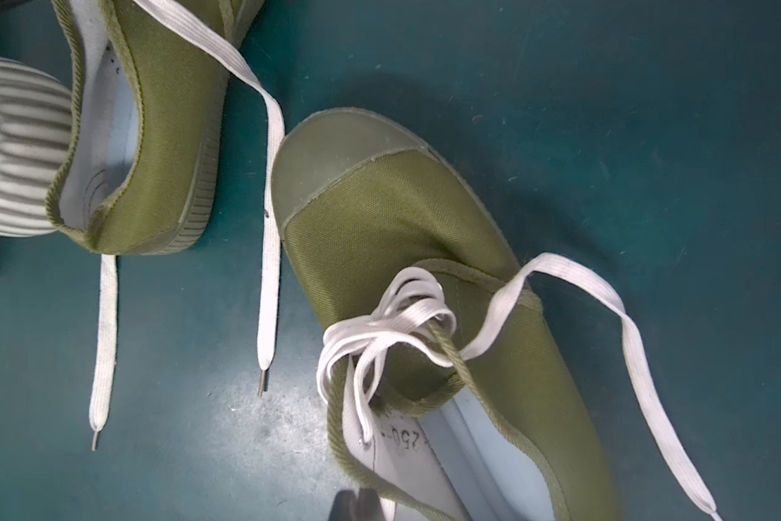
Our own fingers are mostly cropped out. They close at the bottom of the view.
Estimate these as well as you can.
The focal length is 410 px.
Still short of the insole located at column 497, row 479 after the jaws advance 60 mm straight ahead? Yes
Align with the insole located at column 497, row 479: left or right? right
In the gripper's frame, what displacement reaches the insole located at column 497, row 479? 72 mm to the right, 77 mm down, 74 mm forward
